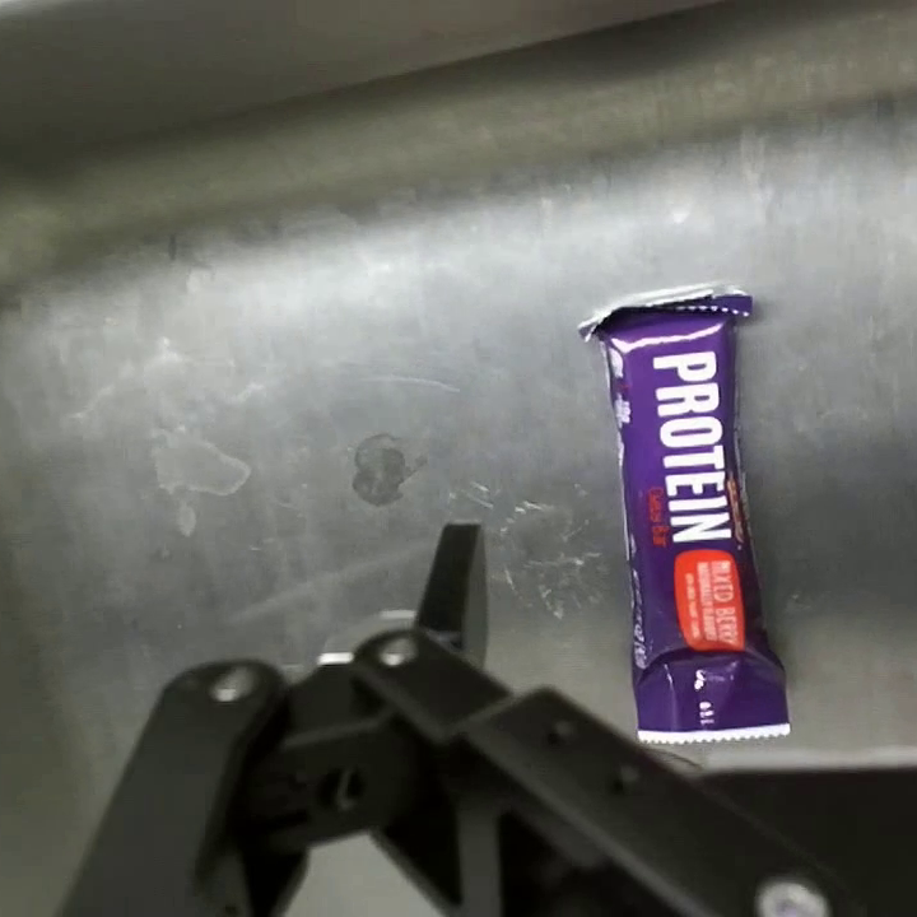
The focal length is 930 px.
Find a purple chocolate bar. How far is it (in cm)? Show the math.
Position in the image: (707, 673)
Edge pixels: (664, 290), (703, 740)
Apparent size = √((703 - 664)² + (740 - 290)²) = 452 px
Physical size ≈ 14.0 cm
Depth = focal length · physical size / apparent size = 930 · 14.0 / 452 = 28.8 cm
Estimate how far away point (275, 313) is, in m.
0.301
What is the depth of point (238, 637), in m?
0.331
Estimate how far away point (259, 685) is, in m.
0.107
